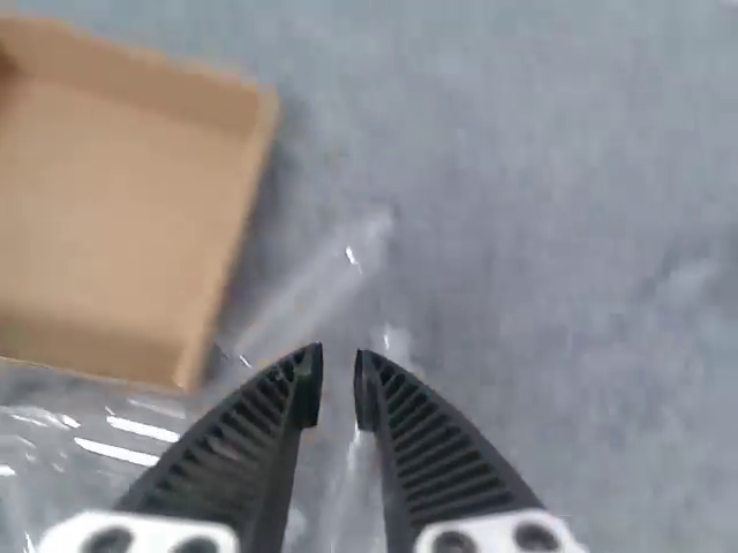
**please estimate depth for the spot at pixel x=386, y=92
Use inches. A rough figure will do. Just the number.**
15

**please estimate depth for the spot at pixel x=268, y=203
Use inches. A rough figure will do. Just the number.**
12

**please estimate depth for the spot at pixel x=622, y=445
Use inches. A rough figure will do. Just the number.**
12

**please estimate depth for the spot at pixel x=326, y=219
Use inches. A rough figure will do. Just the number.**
13

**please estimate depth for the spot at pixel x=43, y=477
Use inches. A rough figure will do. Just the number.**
9

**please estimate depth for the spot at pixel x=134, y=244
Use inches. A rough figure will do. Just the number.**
11

